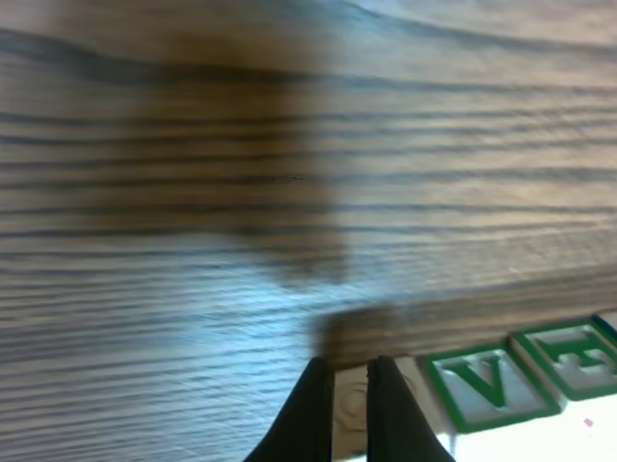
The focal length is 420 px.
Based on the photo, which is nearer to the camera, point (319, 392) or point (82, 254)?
point (319, 392)

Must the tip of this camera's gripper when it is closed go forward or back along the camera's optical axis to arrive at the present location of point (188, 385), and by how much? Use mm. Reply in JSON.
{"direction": "forward", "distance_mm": 25}

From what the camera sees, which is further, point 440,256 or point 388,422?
point 440,256

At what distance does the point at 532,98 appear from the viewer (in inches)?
3.79

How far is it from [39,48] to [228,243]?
5.3 cm

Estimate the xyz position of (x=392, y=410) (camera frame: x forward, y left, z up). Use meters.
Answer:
(0.068, -0.014, -0.030)

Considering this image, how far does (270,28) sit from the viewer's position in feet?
0.28

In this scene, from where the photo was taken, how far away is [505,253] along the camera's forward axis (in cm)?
11.4

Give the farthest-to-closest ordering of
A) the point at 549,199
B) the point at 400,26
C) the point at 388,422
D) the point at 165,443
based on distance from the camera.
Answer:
the point at 165,443
the point at 549,199
the point at 400,26
the point at 388,422

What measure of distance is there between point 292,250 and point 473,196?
49mm

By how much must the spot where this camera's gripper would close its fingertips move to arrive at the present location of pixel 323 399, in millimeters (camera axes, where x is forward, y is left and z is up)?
(-21, 5, 4)

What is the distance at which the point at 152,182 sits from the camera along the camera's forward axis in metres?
0.10

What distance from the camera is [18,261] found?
0.328 feet

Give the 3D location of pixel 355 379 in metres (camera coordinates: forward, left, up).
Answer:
(0.118, -0.014, -0.042)

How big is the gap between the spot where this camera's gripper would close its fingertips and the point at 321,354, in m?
0.03

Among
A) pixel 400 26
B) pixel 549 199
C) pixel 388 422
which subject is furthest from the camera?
pixel 549 199

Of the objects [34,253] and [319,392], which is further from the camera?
[34,253]

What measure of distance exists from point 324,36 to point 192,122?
3.3 cm

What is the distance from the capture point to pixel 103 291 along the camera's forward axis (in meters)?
0.10

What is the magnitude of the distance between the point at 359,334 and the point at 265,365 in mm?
28

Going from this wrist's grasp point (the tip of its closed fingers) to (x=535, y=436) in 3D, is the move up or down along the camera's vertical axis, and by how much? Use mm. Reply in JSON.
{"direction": "down", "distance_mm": 19}

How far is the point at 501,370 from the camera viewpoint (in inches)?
4.52

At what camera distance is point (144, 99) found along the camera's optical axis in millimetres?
89

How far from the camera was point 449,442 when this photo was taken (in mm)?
99

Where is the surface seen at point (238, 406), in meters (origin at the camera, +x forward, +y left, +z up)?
(0.125, 0.020, -0.052)

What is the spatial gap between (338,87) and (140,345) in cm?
8.2

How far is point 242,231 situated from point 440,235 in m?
0.05
